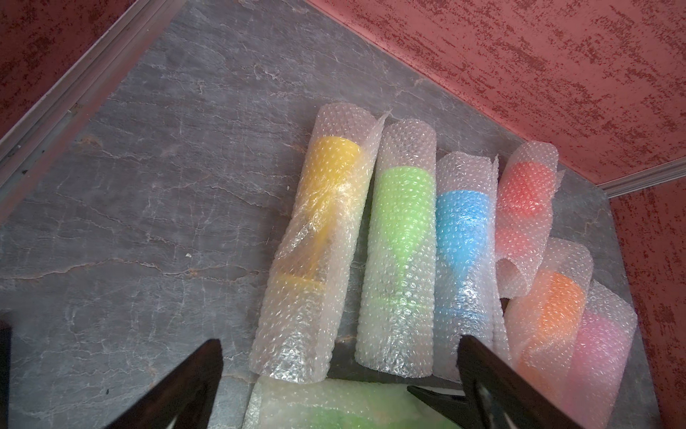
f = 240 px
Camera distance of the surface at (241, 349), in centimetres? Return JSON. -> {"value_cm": 26.6}
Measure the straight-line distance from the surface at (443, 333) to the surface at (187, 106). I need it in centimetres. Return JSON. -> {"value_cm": 42.8}
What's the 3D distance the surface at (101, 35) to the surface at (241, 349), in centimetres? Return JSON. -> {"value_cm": 45.3}
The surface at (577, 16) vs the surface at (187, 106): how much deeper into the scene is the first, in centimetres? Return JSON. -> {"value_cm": 9.4}
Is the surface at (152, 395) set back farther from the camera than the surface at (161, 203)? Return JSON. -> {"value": false}
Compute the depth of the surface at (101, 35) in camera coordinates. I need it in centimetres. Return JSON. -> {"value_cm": 34.6}
